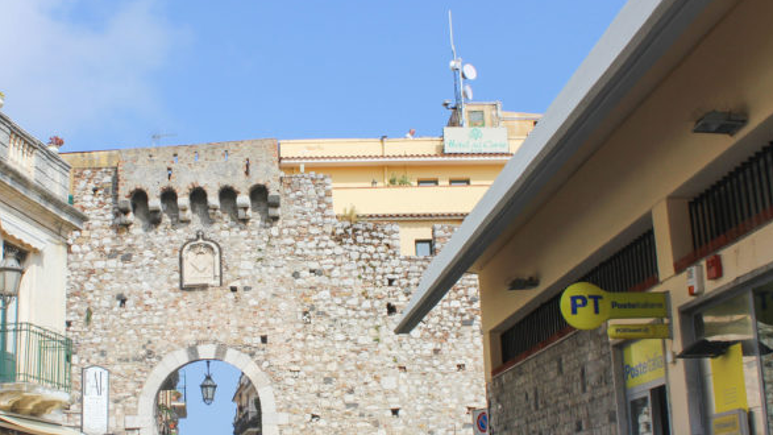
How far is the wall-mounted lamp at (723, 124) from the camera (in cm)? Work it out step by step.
Edges: (695, 121), (746, 124)
True size ≈ 33.7 cm
Size in pixels = √((746 − 695)² + (124 − 121)²) = 51 px
Focal length ≈ 1060 px
Distance from the camera = focal length × true size ÷ size in pixels = 1060 × 33.7 ÷ 51 = 700.4 cm
